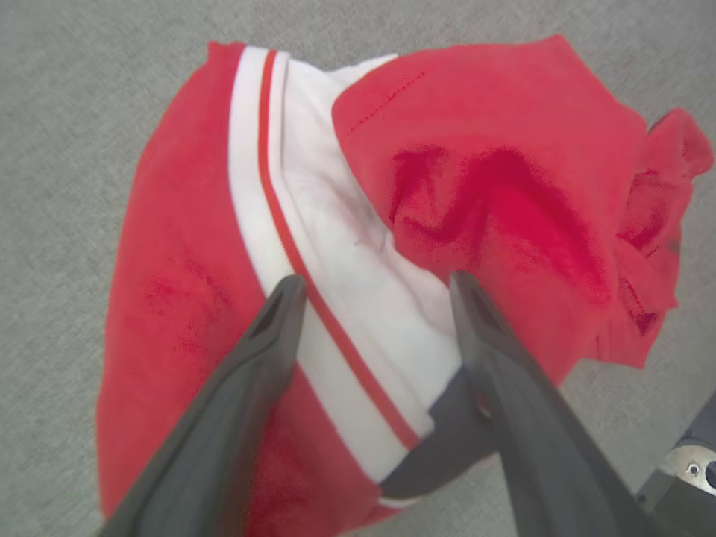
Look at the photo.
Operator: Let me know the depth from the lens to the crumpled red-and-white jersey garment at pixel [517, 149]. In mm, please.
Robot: 95 mm.
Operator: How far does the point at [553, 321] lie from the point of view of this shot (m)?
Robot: Maybe 0.099 m.
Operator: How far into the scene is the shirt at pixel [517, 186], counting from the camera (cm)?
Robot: Somewhere near 10.1 cm.
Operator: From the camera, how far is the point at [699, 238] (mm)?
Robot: Around 157 mm.
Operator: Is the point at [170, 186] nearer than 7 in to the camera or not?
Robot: Yes
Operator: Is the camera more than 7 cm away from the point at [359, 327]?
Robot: Yes
